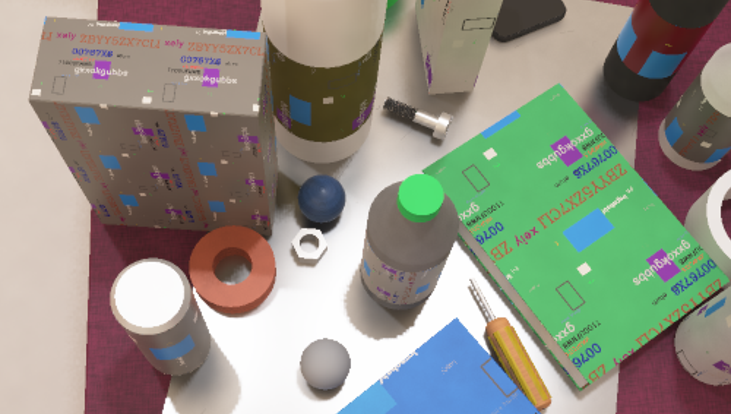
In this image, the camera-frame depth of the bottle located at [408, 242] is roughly 0.620 metres.
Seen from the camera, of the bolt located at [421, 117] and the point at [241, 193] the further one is the bolt located at [421, 117].
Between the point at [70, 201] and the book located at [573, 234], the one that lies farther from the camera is the point at [70, 201].
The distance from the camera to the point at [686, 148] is 0.775 metres.
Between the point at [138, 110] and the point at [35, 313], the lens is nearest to the point at [138, 110].
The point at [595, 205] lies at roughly 0.749 metres from the camera.
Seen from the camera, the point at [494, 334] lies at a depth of 0.711 metres.
